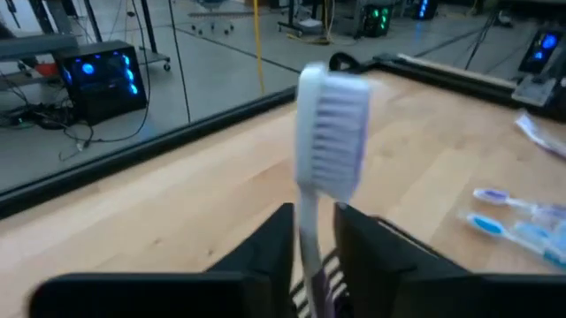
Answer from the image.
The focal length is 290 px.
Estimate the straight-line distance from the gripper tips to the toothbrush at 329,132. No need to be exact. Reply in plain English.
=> Right now, the toothbrush at 329,132 is 36 millimeters from the gripper tips.
